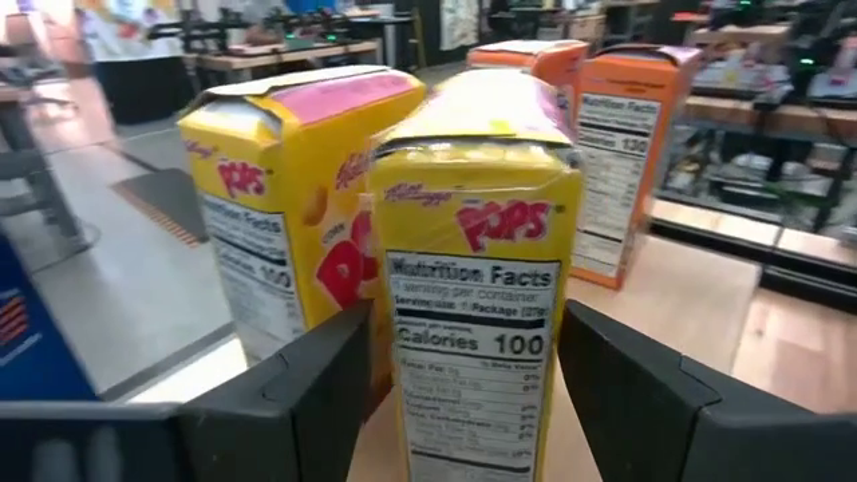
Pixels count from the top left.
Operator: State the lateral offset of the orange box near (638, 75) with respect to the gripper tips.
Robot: Laterally, the orange box near (638, 75) lies away from the gripper tips by 82 mm to the right.
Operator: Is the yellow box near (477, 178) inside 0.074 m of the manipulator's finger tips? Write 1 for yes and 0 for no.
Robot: 1
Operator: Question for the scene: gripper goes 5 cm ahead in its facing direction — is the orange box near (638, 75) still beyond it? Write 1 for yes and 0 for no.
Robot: 1
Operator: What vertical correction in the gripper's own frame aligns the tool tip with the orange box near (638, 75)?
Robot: The TCP, moving up or down in the gripper's own frame to center on the orange box near (638, 75), needs to go 61 mm up.
